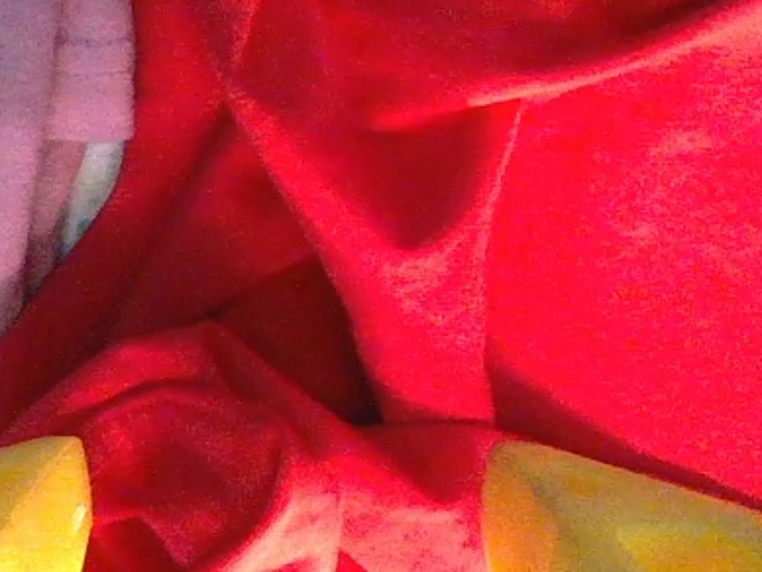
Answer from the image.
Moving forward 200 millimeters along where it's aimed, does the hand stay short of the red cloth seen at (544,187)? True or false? False
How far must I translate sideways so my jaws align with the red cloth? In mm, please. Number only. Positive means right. 58
